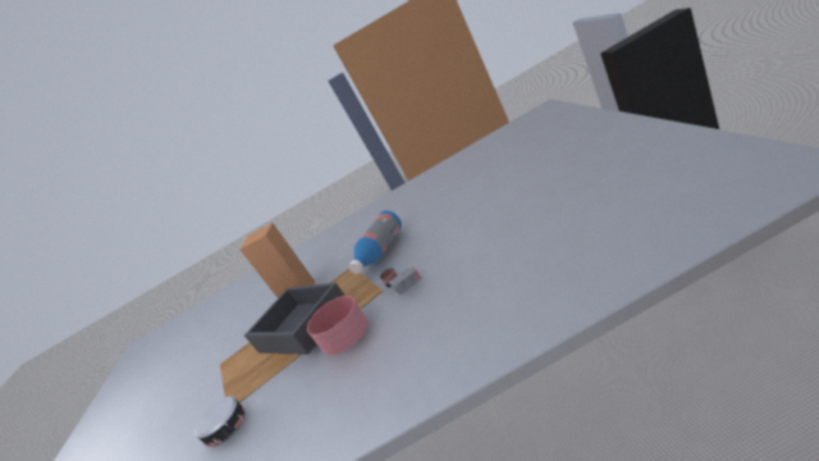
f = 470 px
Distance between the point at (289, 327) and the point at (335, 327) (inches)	9.2
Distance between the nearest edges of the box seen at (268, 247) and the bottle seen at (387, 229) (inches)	5.2
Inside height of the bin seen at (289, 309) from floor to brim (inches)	1.8
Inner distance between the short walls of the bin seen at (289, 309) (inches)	6.1
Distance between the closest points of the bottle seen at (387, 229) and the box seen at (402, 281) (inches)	4.9
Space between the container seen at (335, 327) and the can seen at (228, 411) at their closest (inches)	6.7
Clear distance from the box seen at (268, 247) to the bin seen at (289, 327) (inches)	0.4
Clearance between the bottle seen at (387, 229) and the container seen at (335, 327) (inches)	5.1
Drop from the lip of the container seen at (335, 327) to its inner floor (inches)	1.9
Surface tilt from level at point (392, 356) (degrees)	0
